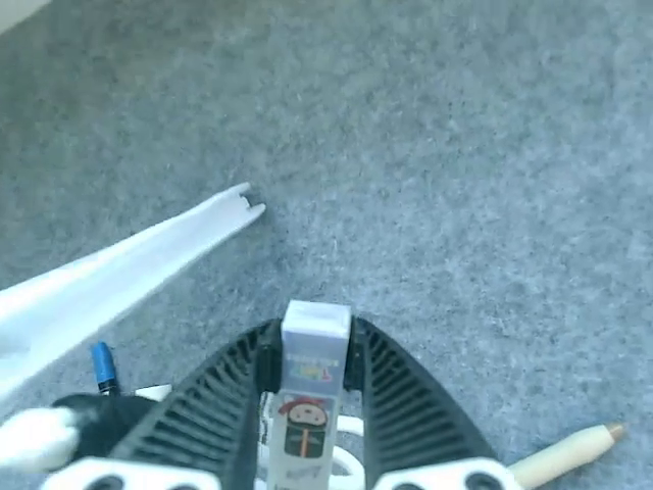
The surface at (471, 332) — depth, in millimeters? about 217 mm
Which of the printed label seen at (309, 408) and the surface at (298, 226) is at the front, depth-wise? the printed label seen at (309, 408)
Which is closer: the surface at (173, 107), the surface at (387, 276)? the surface at (387, 276)
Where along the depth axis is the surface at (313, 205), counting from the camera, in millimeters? about 262 mm
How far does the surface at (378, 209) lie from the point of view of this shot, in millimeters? about 246 mm
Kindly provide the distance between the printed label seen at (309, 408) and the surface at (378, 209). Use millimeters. about 144 mm
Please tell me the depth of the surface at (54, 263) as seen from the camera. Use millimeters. about 340 mm
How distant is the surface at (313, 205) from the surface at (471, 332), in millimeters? about 110 mm
